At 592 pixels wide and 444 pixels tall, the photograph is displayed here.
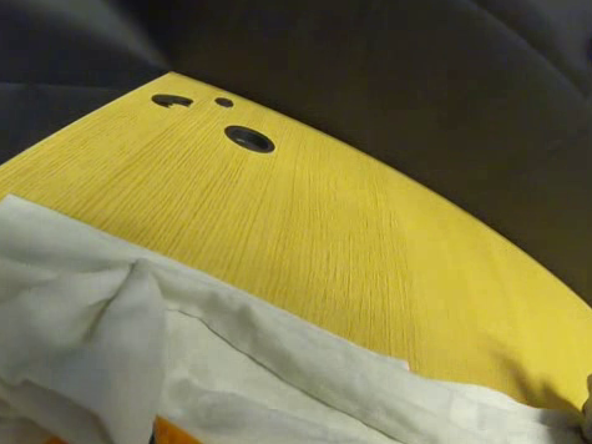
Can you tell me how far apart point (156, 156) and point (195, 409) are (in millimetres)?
232

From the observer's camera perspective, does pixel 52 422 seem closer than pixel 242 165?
Yes

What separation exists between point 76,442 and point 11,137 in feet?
1.571

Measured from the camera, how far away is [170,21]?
0.430 meters

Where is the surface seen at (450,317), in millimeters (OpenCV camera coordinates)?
(140, 84, 319)

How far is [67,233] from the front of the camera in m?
0.174

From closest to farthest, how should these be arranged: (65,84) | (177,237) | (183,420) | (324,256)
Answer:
(183,420), (177,237), (324,256), (65,84)

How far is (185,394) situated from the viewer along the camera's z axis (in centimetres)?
13.9

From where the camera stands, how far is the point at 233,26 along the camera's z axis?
432 mm

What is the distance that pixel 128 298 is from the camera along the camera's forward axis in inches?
5.97

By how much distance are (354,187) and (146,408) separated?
36.0 centimetres

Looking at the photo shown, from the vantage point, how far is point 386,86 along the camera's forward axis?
1.531 feet

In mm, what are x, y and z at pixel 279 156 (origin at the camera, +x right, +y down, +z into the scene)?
(-14, -76, 410)

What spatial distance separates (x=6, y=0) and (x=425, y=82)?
507mm

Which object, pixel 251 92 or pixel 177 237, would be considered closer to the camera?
pixel 177 237

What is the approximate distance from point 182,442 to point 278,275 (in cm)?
15.2

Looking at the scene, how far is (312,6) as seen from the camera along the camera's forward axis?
1.308ft

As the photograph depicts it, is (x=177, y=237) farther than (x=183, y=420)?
Yes

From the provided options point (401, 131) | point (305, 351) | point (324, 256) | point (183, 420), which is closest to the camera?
point (183, 420)

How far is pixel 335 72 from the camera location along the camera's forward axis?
1.530 feet

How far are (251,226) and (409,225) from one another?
0.216 meters

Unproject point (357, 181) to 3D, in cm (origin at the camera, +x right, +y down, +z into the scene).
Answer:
(7.2, -5.1, 45.6)

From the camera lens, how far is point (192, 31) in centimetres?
44.2
